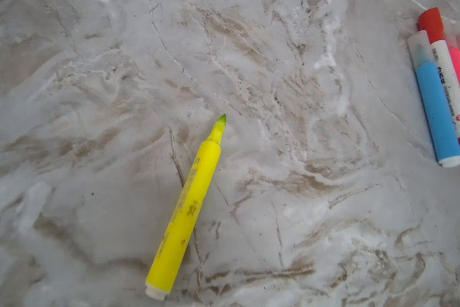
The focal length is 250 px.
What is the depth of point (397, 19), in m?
0.27
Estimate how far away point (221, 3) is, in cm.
22.1
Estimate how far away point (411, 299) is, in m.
0.19
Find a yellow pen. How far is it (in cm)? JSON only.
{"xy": [186, 208], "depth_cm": 15.3}
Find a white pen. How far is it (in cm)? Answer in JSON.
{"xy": [451, 86], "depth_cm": 23.8}
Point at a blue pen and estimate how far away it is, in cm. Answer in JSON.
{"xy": [435, 109], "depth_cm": 23.2}
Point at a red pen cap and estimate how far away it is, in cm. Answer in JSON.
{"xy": [431, 23], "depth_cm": 25.6}
